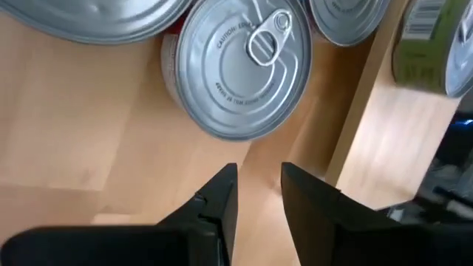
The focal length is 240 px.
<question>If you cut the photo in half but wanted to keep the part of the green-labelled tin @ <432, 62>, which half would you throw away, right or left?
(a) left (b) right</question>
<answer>(a) left</answer>
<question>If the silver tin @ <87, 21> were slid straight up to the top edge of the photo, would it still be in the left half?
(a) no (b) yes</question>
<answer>(b) yes</answer>
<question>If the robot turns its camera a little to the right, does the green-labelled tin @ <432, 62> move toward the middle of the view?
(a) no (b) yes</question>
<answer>(b) yes</answer>
